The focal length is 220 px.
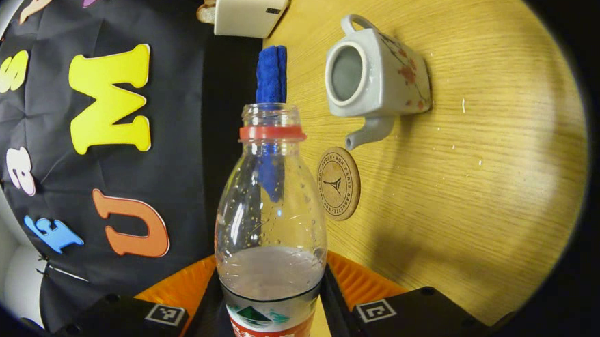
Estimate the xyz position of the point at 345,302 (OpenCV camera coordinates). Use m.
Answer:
(0.024, 0.072, 0.084)

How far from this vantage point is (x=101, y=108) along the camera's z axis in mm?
429

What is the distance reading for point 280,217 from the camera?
0.099 meters

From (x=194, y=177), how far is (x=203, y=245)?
269 millimetres

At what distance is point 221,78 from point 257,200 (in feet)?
1.922

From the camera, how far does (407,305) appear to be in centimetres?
6.8

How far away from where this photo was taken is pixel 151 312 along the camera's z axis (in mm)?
56

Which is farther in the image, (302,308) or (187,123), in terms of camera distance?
(187,123)

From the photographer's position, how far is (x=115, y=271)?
527 millimetres

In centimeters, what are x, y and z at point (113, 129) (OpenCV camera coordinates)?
(-54.9, -13.3, 46.6)

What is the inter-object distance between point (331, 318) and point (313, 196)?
0.074 meters

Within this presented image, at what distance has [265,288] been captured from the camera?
9.5 centimetres

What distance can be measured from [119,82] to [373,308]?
75.1 centimetres

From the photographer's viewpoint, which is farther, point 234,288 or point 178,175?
point 178,175

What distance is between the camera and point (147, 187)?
54.1cm

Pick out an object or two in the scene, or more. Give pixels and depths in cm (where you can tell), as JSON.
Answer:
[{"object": "round coaster", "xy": [338, 183]}, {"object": "worktop", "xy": [485, 186]}, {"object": "teapot", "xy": [376, 78]}, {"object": "folded blue cloth", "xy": [271, 74]}, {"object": "water bottle", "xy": [271, 235]}, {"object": "white toaster", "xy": [249, 4], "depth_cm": 31.4}]

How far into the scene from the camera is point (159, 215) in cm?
56.8

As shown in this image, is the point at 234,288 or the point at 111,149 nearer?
the point at 234,288
